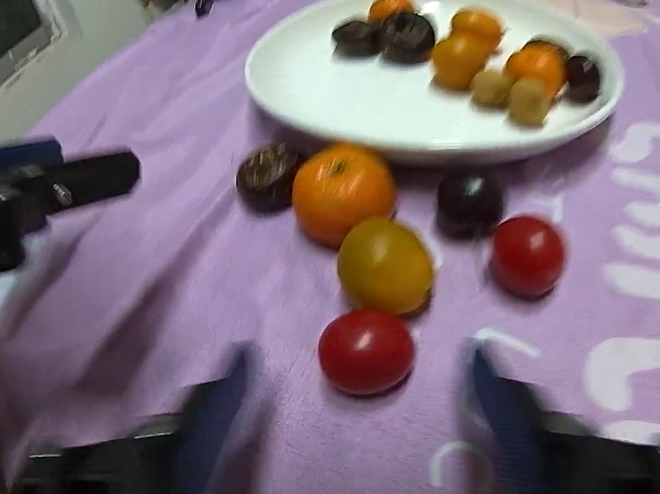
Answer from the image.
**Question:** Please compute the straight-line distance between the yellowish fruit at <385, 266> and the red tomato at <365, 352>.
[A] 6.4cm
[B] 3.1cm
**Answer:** [B]

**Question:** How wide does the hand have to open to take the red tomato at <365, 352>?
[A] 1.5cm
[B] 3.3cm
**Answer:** [B]

